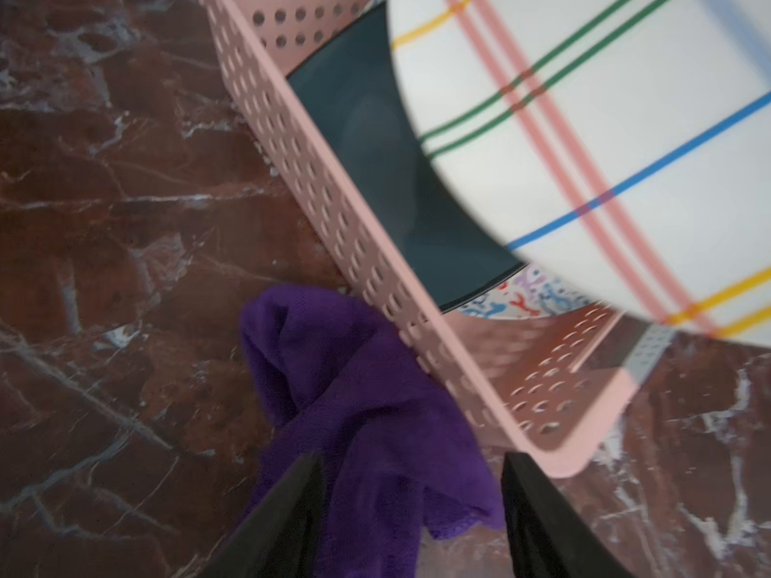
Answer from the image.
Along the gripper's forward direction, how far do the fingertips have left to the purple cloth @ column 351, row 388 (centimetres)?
4.9
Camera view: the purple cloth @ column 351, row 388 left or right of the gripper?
left
